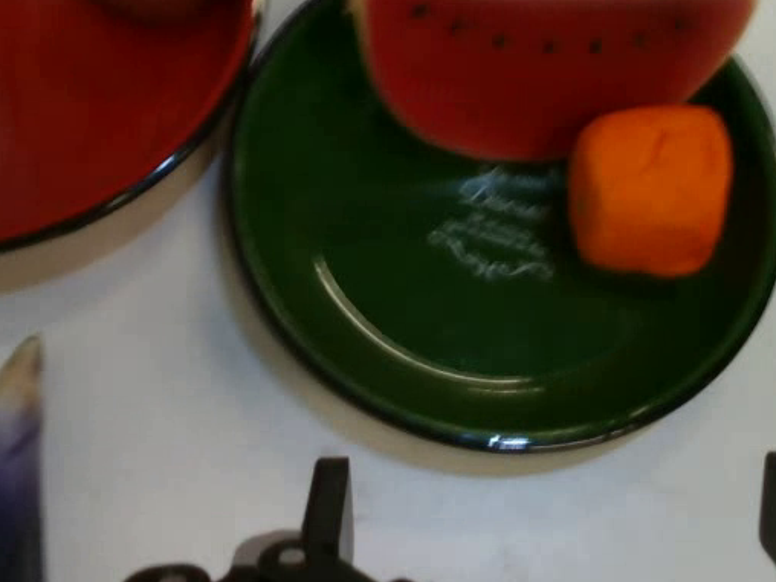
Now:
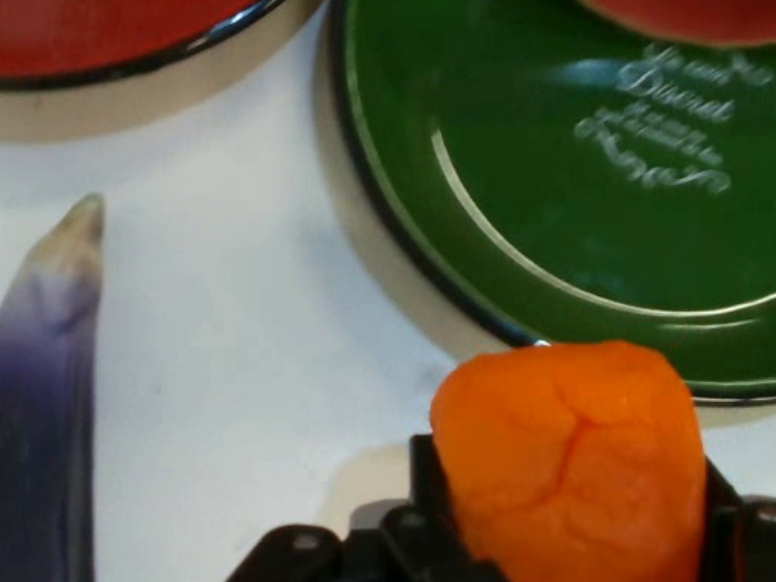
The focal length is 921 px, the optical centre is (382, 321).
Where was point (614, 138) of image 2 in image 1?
[461, 242]
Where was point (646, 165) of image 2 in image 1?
[488, 261]
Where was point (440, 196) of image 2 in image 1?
[322, 304]
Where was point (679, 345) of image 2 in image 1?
[525, 406]
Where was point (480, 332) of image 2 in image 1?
[361, 413]
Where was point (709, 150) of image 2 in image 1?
[536, 245]
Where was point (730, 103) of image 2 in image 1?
[549, 205]
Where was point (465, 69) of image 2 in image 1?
[334, 199]
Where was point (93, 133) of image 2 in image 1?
[32, 283]
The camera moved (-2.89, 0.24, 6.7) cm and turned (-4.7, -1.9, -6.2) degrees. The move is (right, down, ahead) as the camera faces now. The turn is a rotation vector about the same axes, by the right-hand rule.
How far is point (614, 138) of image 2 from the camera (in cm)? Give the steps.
In image 1: (461, 242)
Lens distortion: small
Without the rotation = (461, 242) rotated by (4.7, 1.9, 6.2) degrees = (505, 176)
Shift in x = 505 - 614 = -109 px
Pixels from centre = 505 - 382 = 123 px
Depth = (focal length · move right - pixels from centre · move ahead) / shift = (921 · (-2.89) - 123 · 6.7) / (-109) = (-2661.69 - 824.1) / (-109) = -3485.79 / (-109) = 32.0 cm
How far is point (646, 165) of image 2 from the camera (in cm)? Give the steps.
In image 1: (488, 261)
Lens distortion: small
Without the rotation = (488, 261) rotated by (4.7, 1.9, 6.2) degrees = (530, 198)
Shift in x = 530 - 646 = -116 px
Pixels from centre = 530 - 382 = 148 px
Depth = (focal length · move right - pixels from centre · move ahead) / shift = (921 · (-2.89) - 148 · 6.7) / (-116) = (-2661.69 - 991.6) / (-116) = -3653.29 / (-116) = 31.5 cm
